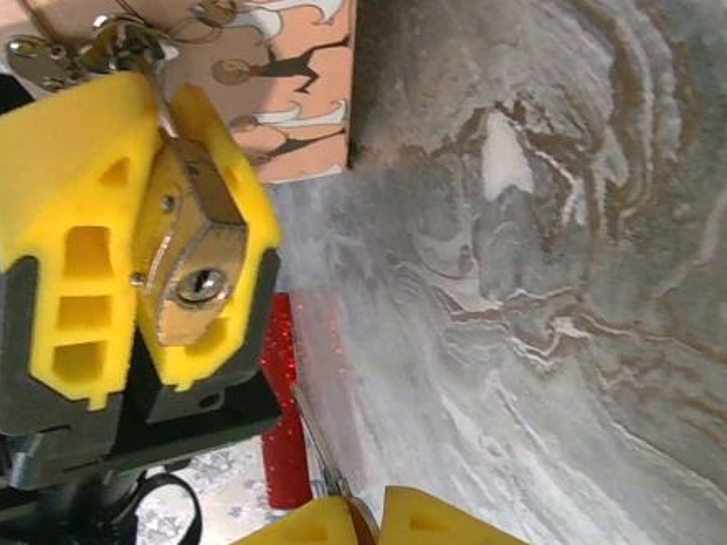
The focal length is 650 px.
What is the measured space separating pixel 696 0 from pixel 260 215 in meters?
0.085

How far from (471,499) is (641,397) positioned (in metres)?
0.094

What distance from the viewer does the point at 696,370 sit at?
0.085 meters

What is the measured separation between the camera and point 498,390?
0.150 metres

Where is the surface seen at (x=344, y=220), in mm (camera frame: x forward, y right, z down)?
(286, -9, -23)

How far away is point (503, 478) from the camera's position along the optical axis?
15.4 centimetres

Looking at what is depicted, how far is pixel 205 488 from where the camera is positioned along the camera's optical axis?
2.201ft

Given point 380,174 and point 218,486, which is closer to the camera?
point 380,174

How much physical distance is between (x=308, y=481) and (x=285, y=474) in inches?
0.84

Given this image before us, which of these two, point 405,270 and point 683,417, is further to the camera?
point 405,270

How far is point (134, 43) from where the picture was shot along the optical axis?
132 millimetres

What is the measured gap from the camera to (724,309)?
0.257 feet

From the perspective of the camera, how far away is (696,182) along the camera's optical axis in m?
0.080

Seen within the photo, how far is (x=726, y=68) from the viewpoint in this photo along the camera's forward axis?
0.240 feet

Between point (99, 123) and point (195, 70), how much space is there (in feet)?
0.141

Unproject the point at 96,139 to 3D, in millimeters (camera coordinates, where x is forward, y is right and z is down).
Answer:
(113, -47, -23)

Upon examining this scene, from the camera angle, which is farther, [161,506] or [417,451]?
[161,506]

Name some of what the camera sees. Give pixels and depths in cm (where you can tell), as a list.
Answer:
- brass padlock (197, 256): 11.9 cm
- key (327, 468)
